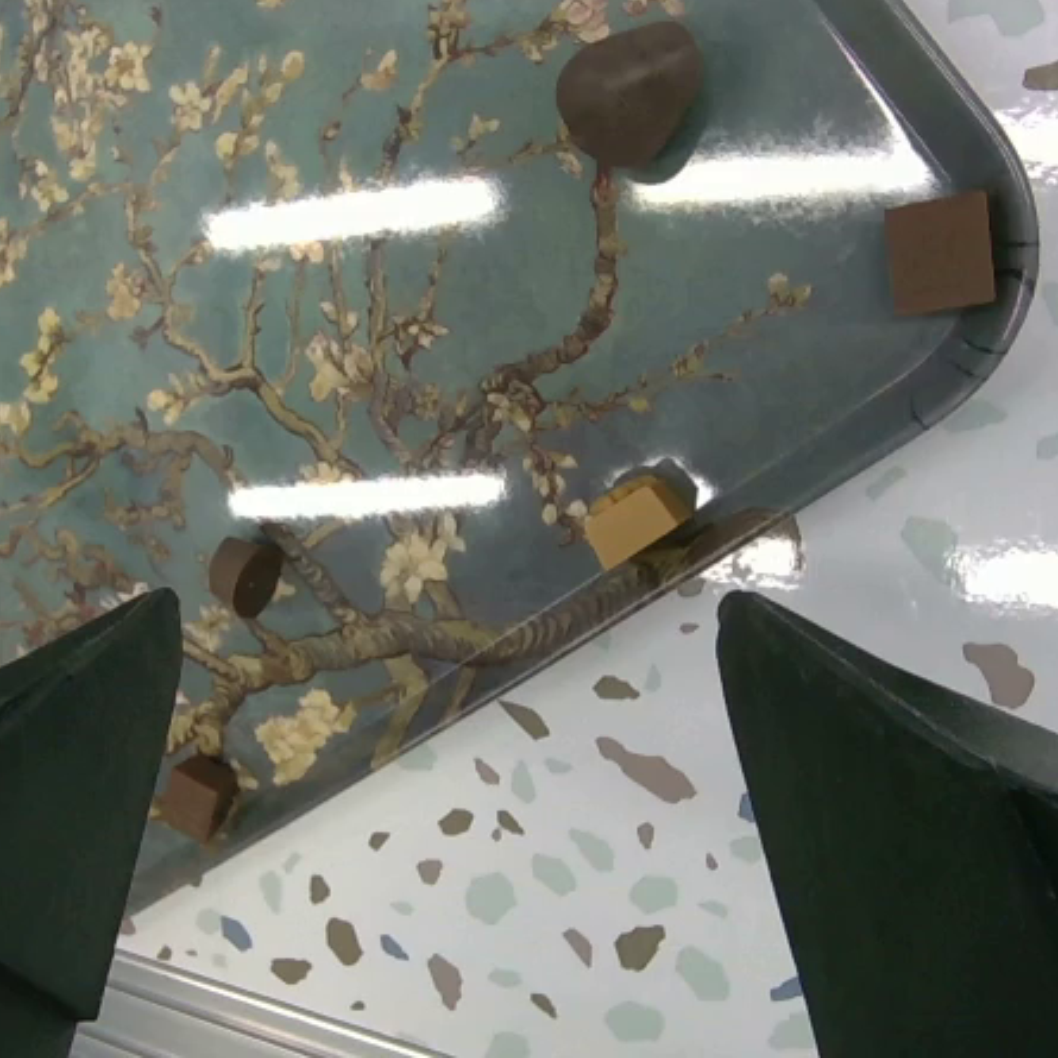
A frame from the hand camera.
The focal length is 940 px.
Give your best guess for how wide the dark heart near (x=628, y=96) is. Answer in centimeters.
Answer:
Probably around 3.2 cm.
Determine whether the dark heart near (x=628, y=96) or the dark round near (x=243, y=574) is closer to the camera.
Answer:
The dark heart is closer to the camera.
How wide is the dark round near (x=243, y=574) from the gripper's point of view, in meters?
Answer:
The dark round near (x=243, y=574): about 0.023 m.
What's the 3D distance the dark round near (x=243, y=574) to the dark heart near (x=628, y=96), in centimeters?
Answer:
They're about 17.3 cm apart.
